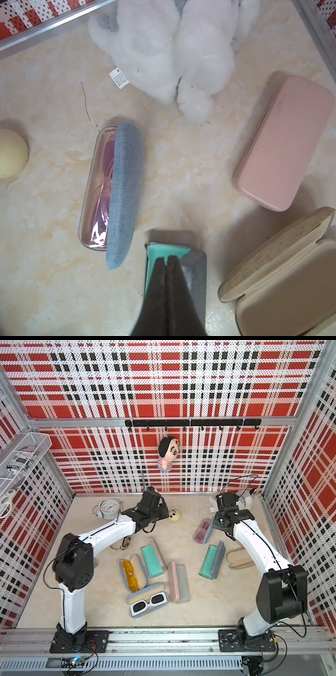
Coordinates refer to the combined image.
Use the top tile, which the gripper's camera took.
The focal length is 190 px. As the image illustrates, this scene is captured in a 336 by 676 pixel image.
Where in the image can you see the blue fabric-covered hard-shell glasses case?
[125,186]

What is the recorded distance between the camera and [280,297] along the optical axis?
0.764 feet

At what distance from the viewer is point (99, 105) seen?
1.020 ft

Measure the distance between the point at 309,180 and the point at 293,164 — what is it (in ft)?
0.161

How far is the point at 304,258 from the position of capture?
9.70 inches

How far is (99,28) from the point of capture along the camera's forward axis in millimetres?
234

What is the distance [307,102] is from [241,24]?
0.137 meters

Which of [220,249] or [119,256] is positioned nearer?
[119,256]

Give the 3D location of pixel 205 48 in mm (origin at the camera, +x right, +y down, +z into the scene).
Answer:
(35, -104, 176)

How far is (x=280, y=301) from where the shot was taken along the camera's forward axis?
0.756ft

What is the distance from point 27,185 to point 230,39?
1.121 ft

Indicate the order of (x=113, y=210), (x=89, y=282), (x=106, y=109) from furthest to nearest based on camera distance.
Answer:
(x=106, y=109) > (x=89, y=282) > (x=113, y=210)

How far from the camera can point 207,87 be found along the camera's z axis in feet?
0.614

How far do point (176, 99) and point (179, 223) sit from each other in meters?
0.178

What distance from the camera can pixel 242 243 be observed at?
0.860 ft

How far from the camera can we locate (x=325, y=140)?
278mm

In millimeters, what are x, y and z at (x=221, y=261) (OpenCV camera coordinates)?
(73, 119, 260)

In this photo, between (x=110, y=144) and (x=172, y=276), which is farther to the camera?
(x=110, y=144)
